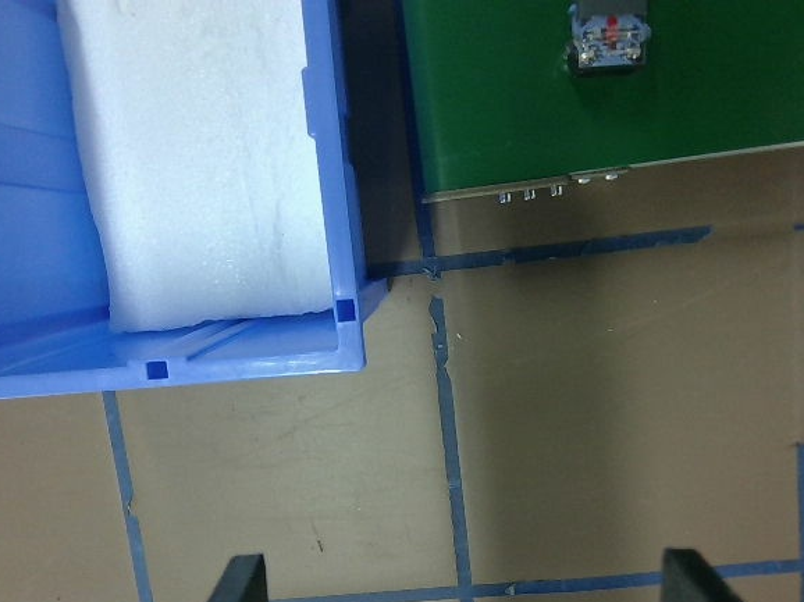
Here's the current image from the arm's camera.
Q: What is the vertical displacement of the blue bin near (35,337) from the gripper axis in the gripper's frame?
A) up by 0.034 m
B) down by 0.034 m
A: A
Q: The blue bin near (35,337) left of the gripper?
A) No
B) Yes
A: B
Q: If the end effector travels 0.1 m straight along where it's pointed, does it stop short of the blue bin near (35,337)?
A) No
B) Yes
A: B
